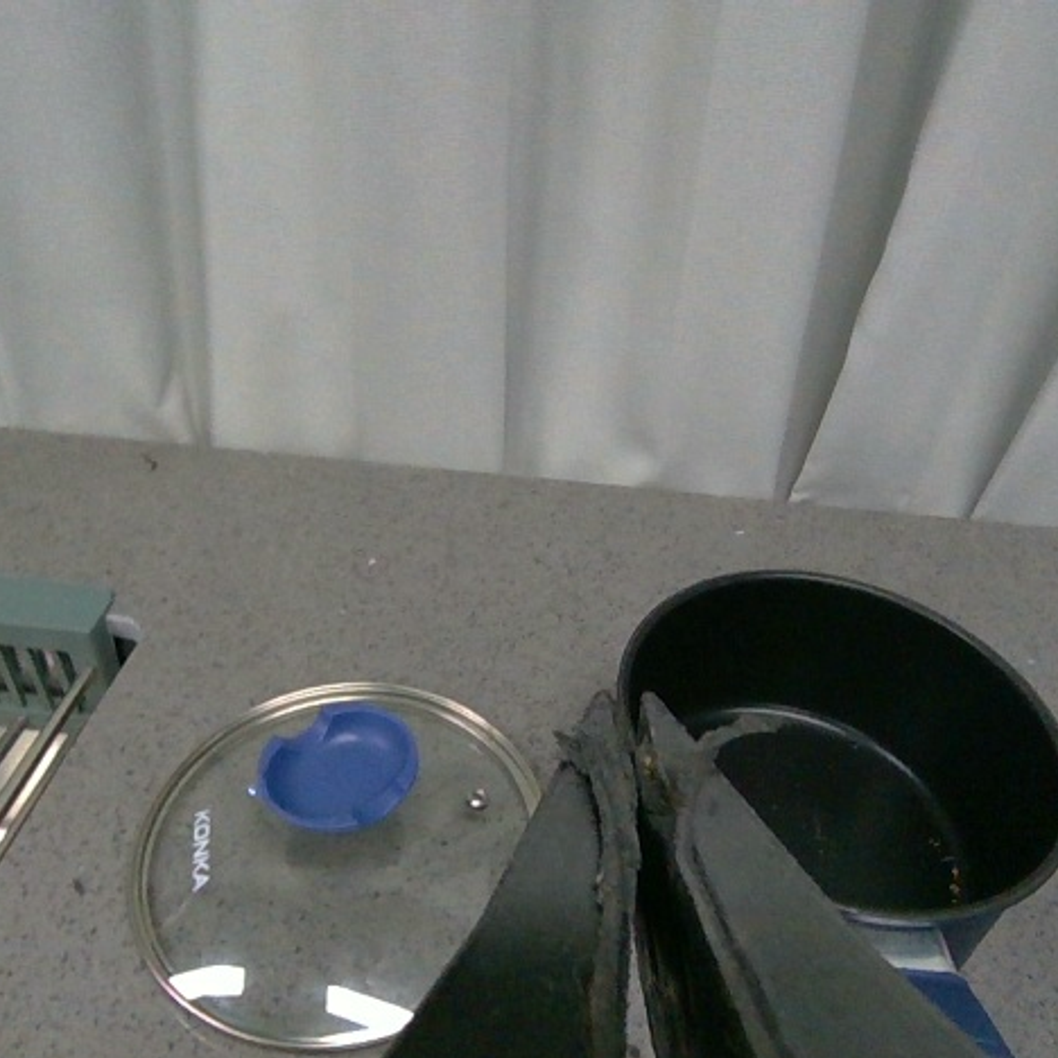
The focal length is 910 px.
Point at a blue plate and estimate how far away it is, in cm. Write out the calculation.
Position in the image: (333, 778)
Endpoints: (258, 767), (417, 767)
Apparent size = 417 − 258 = 159 px
Actual size ≈ 6.0 cm
Distance = focal length × actual size / apparent size = 910 × 6.0 / 159 = 34.3 cm
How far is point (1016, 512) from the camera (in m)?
0.62
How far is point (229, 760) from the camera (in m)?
0.42
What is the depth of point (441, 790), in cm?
40.7
